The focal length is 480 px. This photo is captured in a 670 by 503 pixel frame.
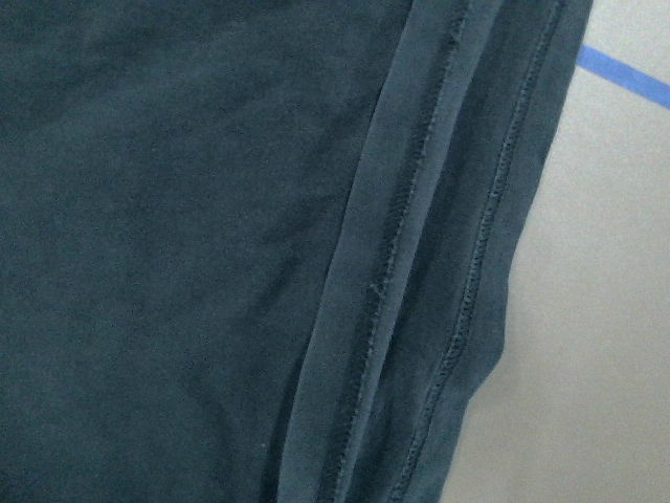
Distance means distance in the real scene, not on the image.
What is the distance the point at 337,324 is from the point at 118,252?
83 millimetres

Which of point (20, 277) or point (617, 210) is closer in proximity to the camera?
point (20, 277)

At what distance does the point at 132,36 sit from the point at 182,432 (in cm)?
14.5

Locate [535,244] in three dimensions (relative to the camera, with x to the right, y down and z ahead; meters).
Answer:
(0.081, -0.002, 0.196)

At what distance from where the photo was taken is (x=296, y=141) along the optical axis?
180 mm

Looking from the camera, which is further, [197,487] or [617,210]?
[617,210]

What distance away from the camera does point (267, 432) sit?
0.175 metres

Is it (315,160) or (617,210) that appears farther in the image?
(617,210)

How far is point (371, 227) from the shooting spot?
0.596 ft

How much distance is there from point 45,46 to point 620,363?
0.253 m

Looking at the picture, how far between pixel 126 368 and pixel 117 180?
0.067m

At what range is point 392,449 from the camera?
0.589 feet

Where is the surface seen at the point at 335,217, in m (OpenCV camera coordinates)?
(0.000, -0.012, 0.181)

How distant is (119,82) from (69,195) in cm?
4.5

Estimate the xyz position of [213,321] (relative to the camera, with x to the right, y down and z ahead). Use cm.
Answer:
(-4.4, 2.6, 17.4)

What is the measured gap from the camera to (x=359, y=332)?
179mm

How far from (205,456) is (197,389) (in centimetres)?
2.4

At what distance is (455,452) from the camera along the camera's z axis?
0.188 metres

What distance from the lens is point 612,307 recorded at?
0.651 feet

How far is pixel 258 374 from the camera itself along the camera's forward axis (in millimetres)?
175

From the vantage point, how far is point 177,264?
6.87 inches
